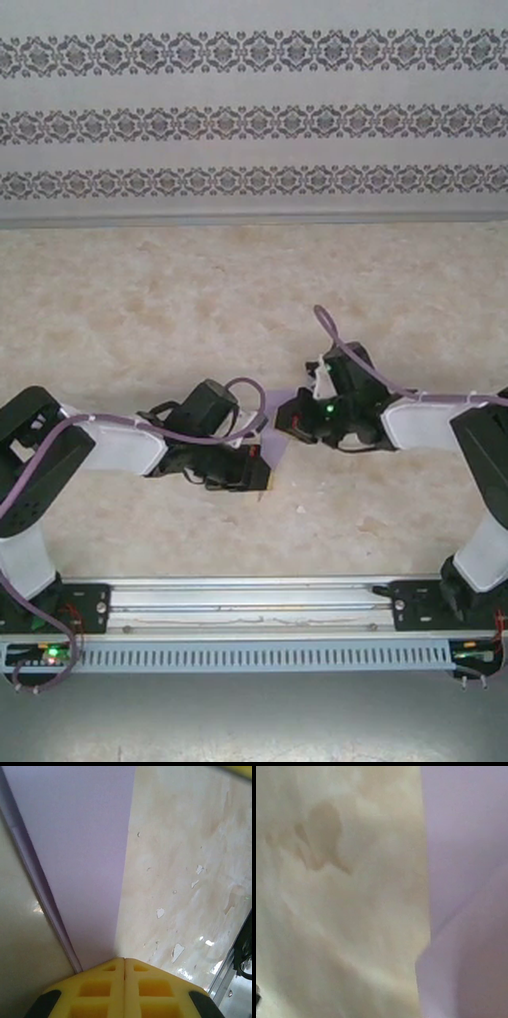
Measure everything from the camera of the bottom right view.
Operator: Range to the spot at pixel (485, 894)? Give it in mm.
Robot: 100 millimetres.
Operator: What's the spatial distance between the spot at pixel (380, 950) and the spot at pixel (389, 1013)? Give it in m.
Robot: 0.024 metres.
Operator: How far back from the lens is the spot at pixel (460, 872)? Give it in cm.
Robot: 10.6 centimetres.
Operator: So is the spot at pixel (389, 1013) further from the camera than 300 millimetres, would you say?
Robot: No.
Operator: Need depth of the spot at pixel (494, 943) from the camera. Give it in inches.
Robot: 4.0 inches.
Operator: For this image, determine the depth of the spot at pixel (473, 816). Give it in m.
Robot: 0.098 metres.
